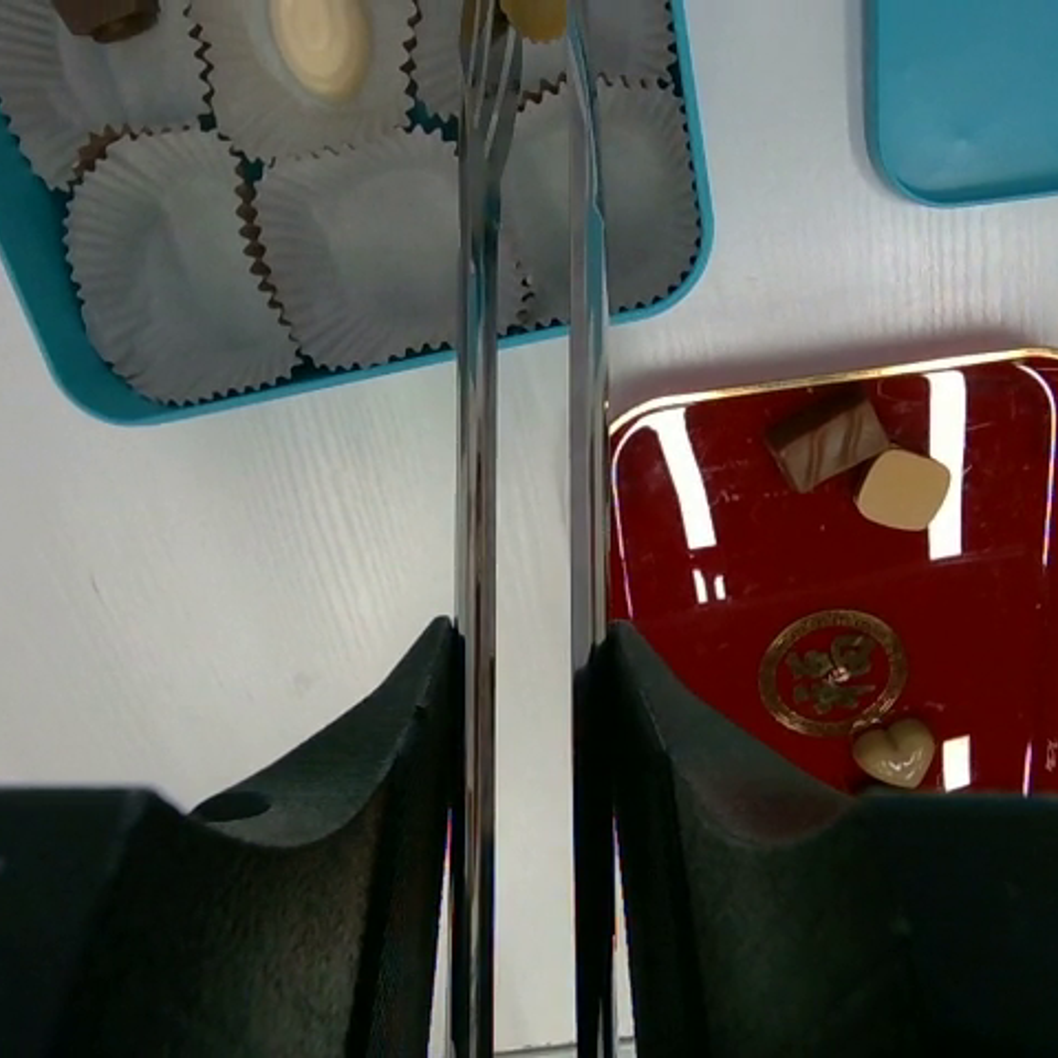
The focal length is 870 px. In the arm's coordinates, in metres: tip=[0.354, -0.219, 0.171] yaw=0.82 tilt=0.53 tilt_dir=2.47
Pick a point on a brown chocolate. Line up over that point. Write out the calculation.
Brown chocolate: pixel (821, 441)
Where the gripper would land: (554, 431)
Error right in the picture ≈ 0.086 m
Error up in the picture ≈ 0.002 m
Picture right, in the arm's axes = (cos(yaw), sin(yaw)) = (cos(0.82), sin(0.82)) = (0.682, 0.731)
Picture up, in the arm's axes = (-sin(yaw), cos(yaw)) = (-0.731, 0.682)
Move = error right × picture right + error up × picture up = 0.086 × (0.682, 0.731) + 0.002 × (-0.731, 0.682) = (0.057, 0.064) m
Target = tip + move = (0.354, -0.219) + (0.057, 0.064) = (0.411, -0.155) m
Length of the move = √(0.057² + 0.064²) = 0.086 m
Lined up before moving (within 0.02 m)? 0.086 ≥ 0.02, so no
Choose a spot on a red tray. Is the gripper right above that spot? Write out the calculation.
Red tray: pixel (741, 574)
Where the gripper would land: (554, 431)
Error right in the picture ≈ 0.067 m
Error up in the picture ≈ -0.051 m
Picture right, in the arm's axes = (cos(yaw), sin(yaw)) = (cos(0.82), sin(0.82)) = (0.682, 0.731)
Picture up, in the arm's axes = (-sin(yaw), cos(yaw)) = (-0.731, 0.682)
Move = error right × picture right + error up × picture up = 0.067 × (0.682, 0.731) + (-0.051) × (-0.731, 0.682) = (0.083, 0.014) m
Target = tip + move = (0.354, -0.219) + (0.083, 0.014) = (0.437, -0.205) m
Length of the move = √(0.083² + 0.014²) = 0.084 m
Lined up (within 0.02 m)? 0.084 ≥ 0.02, so no
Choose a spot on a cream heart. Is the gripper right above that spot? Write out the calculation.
Cream heart: pixel (893, 754)
Where the gripper would land: (554, 431)
Error right in the picture ≈ 0.129 m
Error up in the picture ≈ -0.120 m
Picture right, in the arm's axes = (cos(yaw), sin(yaw)) = (cos(0.82), sin(0.82)) = (0.682, 0.731)
Picture up, in the arm's axes = (-sin(yaw), cos(yaw)) = (-0.731, 0.682)
Move = error right × picture right + error up × picture up = 0.129 × (0.682, 0.731) + (-0.120) × (-0.731, 0.682) = (0.176, 0.012) m
Target = tip + move = (0.354, -0.219) + (0.176, 0.012) = (0.530, -0.207) m
Length of the move = √(0.176² + 0.012²) = 0.176 m
Lined up (within 0.02 m)? 0.176 ≥ 0.02, so no
